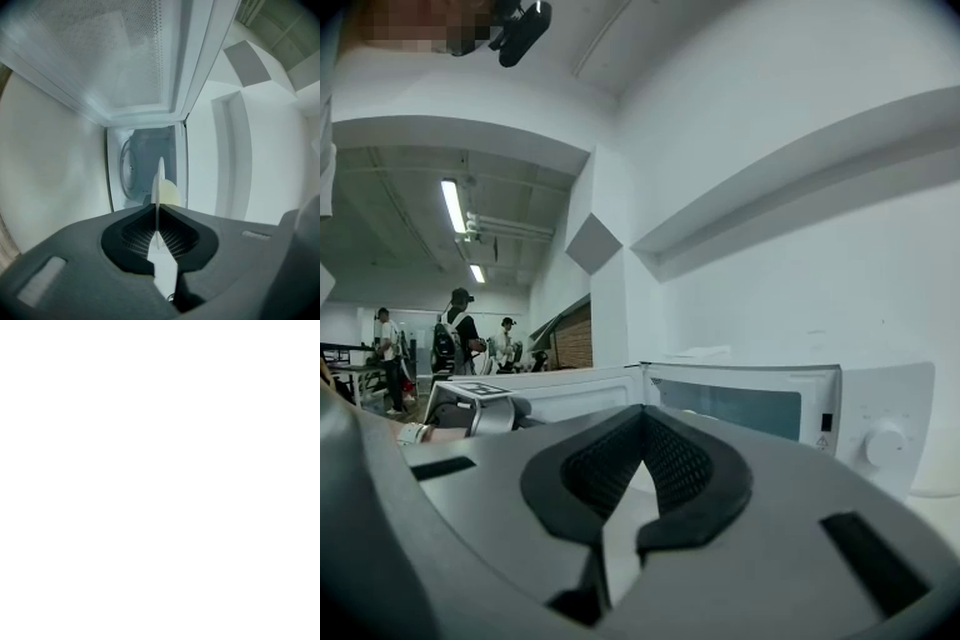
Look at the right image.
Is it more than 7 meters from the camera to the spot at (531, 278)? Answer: no
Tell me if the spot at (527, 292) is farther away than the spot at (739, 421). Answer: yes
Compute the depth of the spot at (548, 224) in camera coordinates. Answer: Maybe 2.94 meters.
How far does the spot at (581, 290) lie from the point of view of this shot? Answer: Around 1.46 meters.
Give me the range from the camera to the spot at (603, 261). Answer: Maybe 0.97 meters.
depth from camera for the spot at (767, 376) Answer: Its depth is about 0.21 meters.
